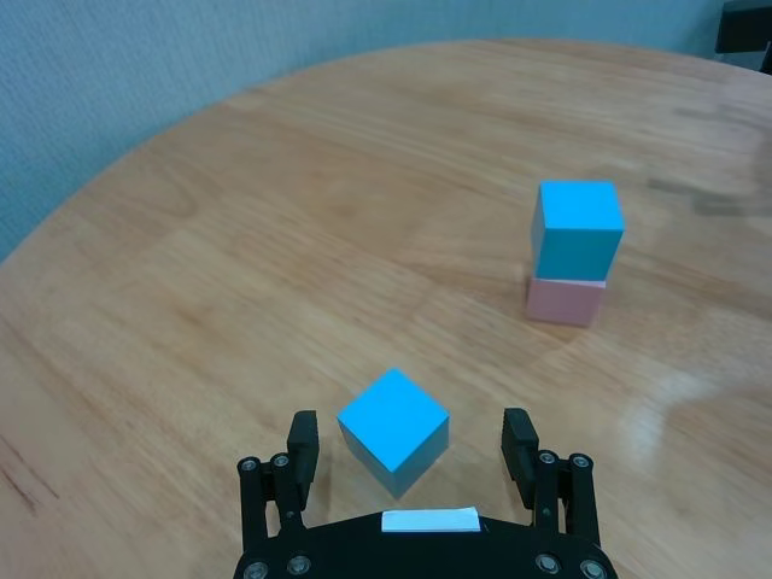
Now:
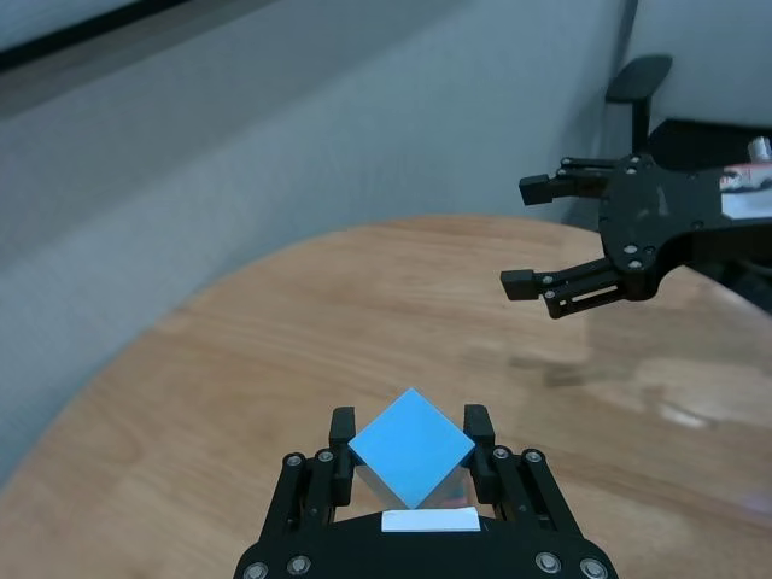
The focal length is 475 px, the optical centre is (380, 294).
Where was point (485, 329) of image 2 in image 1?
[619, 150]
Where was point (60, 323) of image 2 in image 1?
[123, 59]
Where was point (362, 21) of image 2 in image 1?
out of view
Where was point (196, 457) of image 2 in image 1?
[259, 221]
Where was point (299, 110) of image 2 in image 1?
out of view
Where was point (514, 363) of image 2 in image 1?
[654, 185]
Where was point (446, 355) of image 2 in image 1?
[569, 167]
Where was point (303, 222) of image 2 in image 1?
[399, 36]
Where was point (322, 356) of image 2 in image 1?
[416, 150]
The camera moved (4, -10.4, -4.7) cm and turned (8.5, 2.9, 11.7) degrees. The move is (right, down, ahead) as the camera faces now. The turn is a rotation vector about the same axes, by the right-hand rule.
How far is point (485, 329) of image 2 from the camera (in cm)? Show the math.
In image 1: (619, 150)
Lens distortion: small
With the camera's turn undone = (619, 150) rotated by (-8.5, -2.9, -11.7) degrees = (556, 186)
Parallax in y = 186 - 329 = -143 px
Pixels from centre = 186 - 294 = -108 px
Depth = (focal length * move down - pixels from centre * move ahead) / parallax = (475 * (-10.4) - (-108) * (-4.7)) / (-143) = (-4940 - 507.6) / (-143) = -5447.6 / (-143) = 38.1 cm
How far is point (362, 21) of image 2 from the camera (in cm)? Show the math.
In image 1: out of view, so can't triangulate
Depth ≈ 53.7 cm
